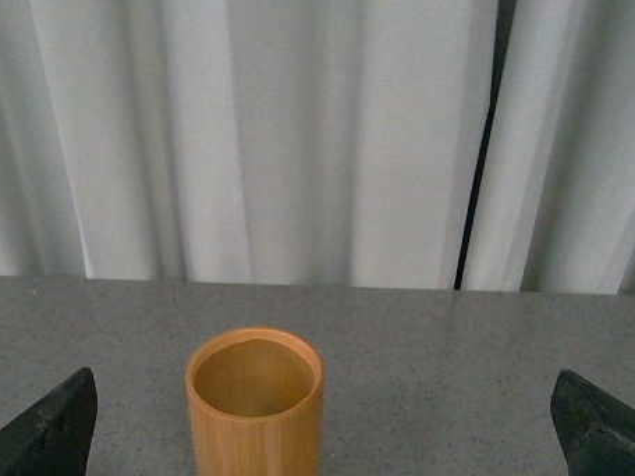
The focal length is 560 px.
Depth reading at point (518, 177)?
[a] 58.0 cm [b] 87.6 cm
a
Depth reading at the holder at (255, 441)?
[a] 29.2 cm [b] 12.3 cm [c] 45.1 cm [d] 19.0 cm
a
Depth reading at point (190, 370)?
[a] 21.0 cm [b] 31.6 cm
b
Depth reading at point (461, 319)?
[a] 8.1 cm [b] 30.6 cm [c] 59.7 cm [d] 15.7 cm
c
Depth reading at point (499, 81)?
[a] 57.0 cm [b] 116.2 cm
a
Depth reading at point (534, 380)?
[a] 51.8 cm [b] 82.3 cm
a
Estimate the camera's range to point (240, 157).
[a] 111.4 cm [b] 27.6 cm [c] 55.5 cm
c
